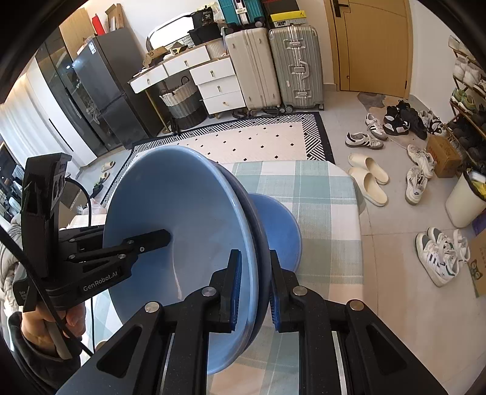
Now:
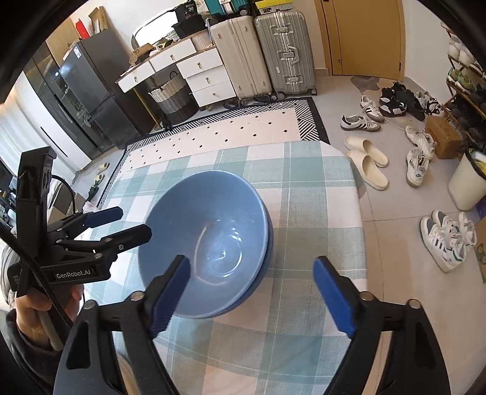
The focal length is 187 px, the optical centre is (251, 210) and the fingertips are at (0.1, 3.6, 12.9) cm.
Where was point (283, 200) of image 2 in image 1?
[293, 213]
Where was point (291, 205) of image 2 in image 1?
[300, 218]
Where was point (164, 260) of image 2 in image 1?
[178, 264]
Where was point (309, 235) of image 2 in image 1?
[315, 245]
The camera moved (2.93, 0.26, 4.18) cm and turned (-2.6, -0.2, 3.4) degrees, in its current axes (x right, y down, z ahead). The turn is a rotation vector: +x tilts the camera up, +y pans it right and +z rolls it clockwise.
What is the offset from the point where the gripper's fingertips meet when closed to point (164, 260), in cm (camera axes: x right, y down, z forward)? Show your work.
In image 1: (178, 264)
Lens distortion: too large to triangulate
Estimated depth ≈ 24.6 cm
Right of the camera ≈ -12.7 cm
Down from the camera ≈ 7.3 cm
Offset = (right, down, depth) − fingertips = (-12.7, 7.3, 24.6) − (0.1, 3.6, 12.9) = (-12.8, 3.7, 11.7) cm
Would closing now pinch that exact spot? no
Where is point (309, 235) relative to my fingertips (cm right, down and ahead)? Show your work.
In image 1: (315, 245)
Lens distortion: small
Without the rotation = (315, 245) rotated by (2.6, 0.2, -3.4) degrees = (317, 232)
Shift in x = 317 − 309 = 8 px, too small to triangulate
Estimated depth ≈ 27.8 cm
Right of the camera ≈ 9.0 cm
Down from the camera ≈ 4.0 cm
Offset = (right, down, depth) − fingertips = (9.0, 4.0, 27.8) − (0.1, 3.6, 12.9) = (8.9, 0.4, 14.9) cm
Would closing now pinch that exact spot? no
